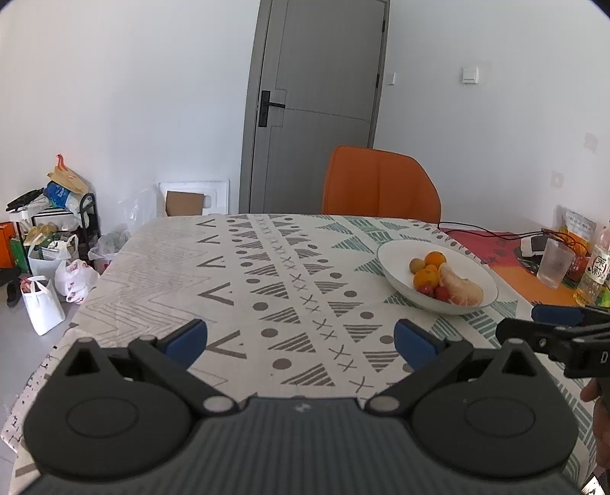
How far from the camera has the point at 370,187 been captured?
952 millimetres

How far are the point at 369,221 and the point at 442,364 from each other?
2.028ft

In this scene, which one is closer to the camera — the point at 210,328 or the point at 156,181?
the point at 210,328

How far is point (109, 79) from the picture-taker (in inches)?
46.63

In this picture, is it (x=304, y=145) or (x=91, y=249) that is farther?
(x=304, y=145)

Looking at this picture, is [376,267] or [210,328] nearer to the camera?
[210,328]

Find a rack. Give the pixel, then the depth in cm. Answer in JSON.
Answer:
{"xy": [60, 214], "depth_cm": 127.0}

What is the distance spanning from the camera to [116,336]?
0.247 metres

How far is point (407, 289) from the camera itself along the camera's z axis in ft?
1.125

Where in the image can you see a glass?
[555,263]

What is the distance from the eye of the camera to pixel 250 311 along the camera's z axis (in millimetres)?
326

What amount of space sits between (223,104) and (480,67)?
1.423m

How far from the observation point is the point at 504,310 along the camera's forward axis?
374 millimetres

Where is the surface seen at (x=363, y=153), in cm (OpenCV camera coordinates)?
(21.7, -35.5, 93.7)

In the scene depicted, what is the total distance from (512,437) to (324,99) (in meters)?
1.910

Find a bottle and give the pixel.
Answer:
[595, 274]

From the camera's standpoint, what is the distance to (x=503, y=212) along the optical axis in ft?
2.975

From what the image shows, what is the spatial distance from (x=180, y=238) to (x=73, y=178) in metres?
1.530

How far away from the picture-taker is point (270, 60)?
143.3 cm

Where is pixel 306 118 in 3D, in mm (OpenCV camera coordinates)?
(31, -864, 1668)
